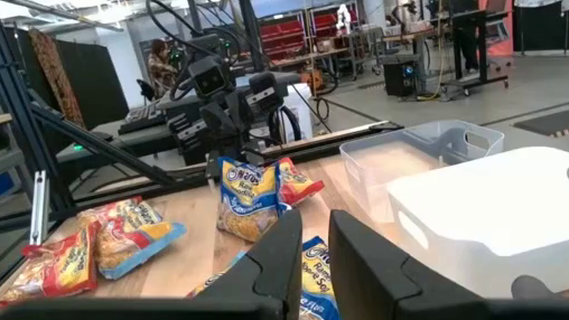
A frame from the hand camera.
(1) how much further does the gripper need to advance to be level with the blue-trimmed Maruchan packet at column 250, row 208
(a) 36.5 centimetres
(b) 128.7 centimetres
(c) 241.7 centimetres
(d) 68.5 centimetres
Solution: (a) 36.5 centimetres
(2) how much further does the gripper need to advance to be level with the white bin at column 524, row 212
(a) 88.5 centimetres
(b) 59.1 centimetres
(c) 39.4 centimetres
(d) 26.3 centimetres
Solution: (d) 26.3 centimetres
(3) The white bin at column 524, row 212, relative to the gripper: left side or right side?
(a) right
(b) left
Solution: (a) right
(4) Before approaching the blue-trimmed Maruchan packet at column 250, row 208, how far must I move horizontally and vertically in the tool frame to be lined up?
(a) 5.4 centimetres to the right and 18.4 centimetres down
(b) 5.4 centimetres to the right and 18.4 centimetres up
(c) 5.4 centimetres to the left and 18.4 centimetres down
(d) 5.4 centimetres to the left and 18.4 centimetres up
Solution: (c) 5.4 centimetres to the left and 18.4 centimetres down
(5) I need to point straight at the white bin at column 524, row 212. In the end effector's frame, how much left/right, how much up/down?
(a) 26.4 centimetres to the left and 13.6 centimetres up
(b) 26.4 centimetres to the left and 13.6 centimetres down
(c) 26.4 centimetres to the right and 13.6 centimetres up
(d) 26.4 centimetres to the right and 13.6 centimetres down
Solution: (d) 26.4 centimetres to the right and 13.6 centimetres down
